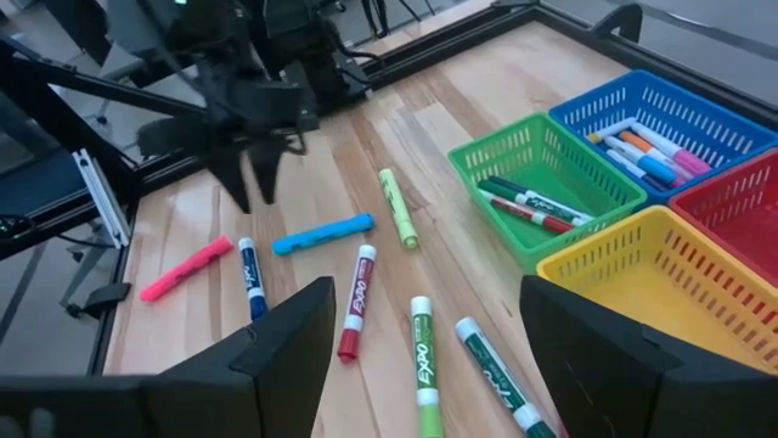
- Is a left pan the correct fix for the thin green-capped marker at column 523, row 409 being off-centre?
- no
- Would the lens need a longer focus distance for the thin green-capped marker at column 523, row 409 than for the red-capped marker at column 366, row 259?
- no
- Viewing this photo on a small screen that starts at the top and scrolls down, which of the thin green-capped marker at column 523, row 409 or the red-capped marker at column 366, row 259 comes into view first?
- the red-capped marker
